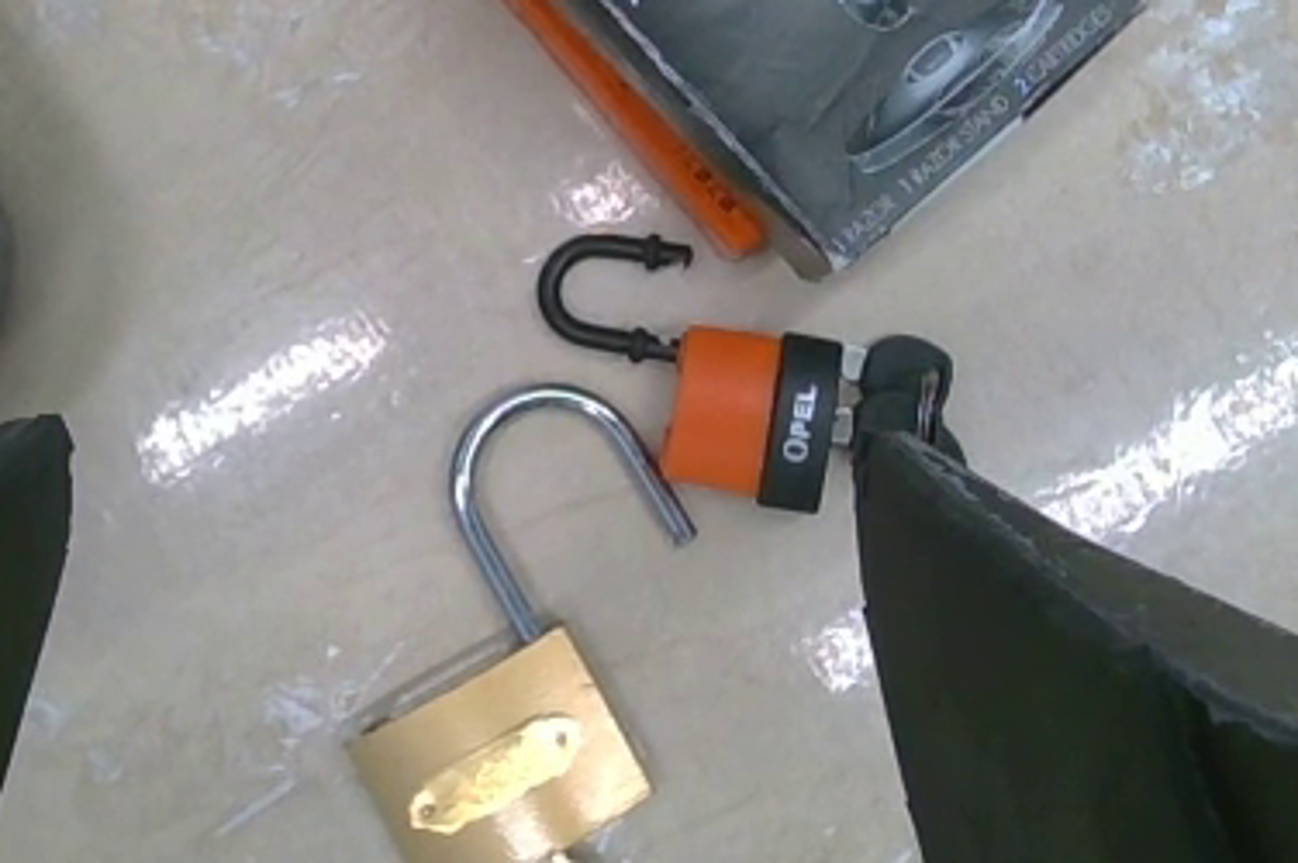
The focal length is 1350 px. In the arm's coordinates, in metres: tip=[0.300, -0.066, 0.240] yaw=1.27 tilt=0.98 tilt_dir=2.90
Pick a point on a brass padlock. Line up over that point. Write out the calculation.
Brass padlock: at (502, 771)
Going straight down, the gripper lands at: (556, 432)
Offset right in the picture ~ -0.013 m
Offset up in the picture ~ -0.087 m
Picture right, in the arm's axes = (cos(yaw), sin(yaw)) = (cos(1.27), sin(1.27)) = (0.296, 0.955)
Picture up, in the arm's axes = (-sin(yaw), cos(yaw)) = (-0.955, 0.296)
Move = offset right * picture right + offset up * picture up = -0.013 * (0.296, 0.955) + (-0.087) * (-0.955, 0.296) = (0.079, -0.038) m
Goal = tip + move = (0.300, -0.066) + (0.079, -0.038) = (0.379, -0.104) m
Distance to move = sqrt(0.079**2 + (-0.038)**2) = 0.088 m
Lined up already (within 0.02 m)? 0.088 >= 0.02, so no
